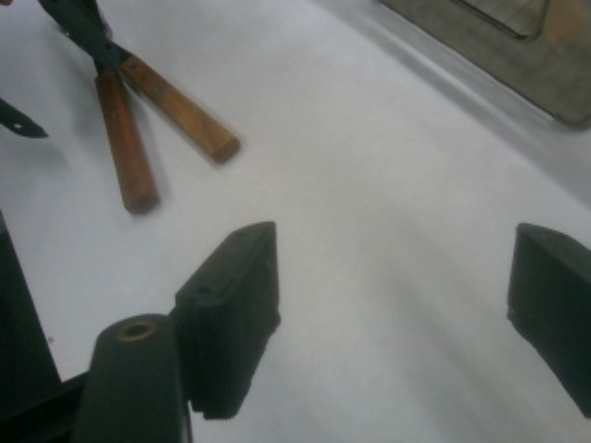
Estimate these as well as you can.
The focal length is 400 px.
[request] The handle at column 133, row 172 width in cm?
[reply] 1.5 centimeters or so.
